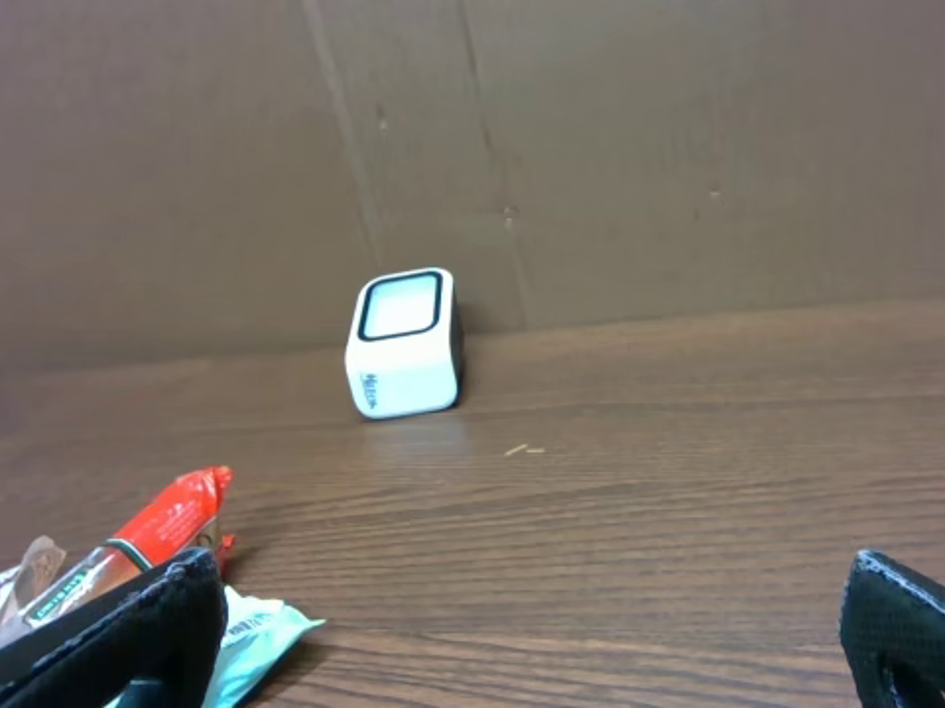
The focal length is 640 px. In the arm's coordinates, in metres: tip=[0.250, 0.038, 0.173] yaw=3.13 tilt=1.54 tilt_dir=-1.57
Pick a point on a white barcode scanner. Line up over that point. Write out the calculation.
White barcode scanner: at (406, 341)
Going straight down, the gripper lands: below the picture
Error right in the picture ≈ -0.130 m
Error up in the picture ≈ 0.404 m
Picture right, in the arm's axes = (cos(yaw), sin(yaw)) = (cos(3.13), sin(3.13)) = (-1.000, 0.012)
Picture up, in the arm's axes = (-sin(yaw), cos(yaw)) = (-0.012, -1.000)
Move = error right × picture right + error up × picture up = -0.130 × (-1.000, 0.012) + 0.404 × (-0.012, -1.000) = (0.125, -0.406) m
Goal = tip + move = (0.250, 0.038) + (0.125, -0.406) = (0.375, -0.368) m
Distance to move = √(0.125² + (-0.406)²) = 0.425 m
Already lined up (within 0.02 m)? 0.425 ≥ 0.02, so no
